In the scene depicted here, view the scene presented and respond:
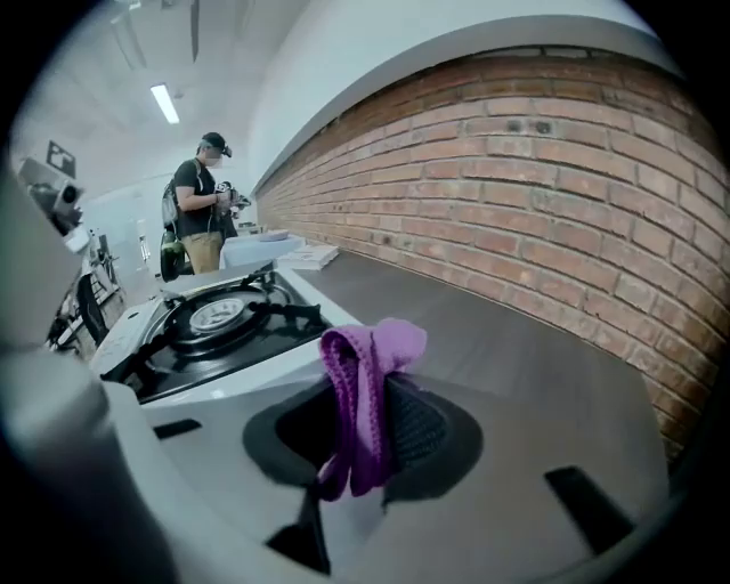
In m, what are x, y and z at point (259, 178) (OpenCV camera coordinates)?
(-1.412, -1.502, 1.893)

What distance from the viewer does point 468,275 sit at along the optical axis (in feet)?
1.421

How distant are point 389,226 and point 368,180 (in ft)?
0.740

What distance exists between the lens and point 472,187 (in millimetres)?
363

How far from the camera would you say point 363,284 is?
0.470 meters

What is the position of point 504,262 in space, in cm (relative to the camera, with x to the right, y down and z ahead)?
(34.8, -6.3, 35.0)

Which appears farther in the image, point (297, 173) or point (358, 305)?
point (297, 173)

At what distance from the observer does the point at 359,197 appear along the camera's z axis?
2.314 ft

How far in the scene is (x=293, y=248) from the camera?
1.232 m

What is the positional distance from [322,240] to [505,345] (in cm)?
105.9

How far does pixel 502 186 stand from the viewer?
306 mm

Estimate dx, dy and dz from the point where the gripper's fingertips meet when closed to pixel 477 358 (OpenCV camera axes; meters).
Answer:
(0.180, 0.054, 0.116)

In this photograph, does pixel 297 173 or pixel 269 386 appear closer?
pixel 269 386

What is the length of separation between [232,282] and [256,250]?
1.004 m

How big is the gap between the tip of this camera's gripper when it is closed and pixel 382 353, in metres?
0.030

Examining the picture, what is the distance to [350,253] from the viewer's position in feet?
2.625

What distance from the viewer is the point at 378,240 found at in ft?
2.238

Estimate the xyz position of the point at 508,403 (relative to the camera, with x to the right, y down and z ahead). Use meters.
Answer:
(0.176, 0.140, 0.149)

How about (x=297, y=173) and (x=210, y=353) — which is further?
(x=297, y=173)

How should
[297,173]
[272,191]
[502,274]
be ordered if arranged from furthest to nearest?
[272,191] > [297,173] > [502,274]

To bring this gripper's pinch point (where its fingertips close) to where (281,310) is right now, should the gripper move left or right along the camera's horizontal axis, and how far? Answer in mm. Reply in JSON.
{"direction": "left", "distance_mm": 73}

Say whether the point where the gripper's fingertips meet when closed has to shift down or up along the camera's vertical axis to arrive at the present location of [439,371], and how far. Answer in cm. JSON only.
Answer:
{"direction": "down", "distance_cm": 5.9}

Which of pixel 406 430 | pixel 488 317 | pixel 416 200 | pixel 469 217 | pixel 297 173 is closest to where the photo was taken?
pixel 406 430

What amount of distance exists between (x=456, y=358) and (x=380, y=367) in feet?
0.658

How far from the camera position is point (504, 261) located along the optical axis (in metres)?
0.350

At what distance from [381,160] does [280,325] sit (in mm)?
679

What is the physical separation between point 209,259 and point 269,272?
0.994m
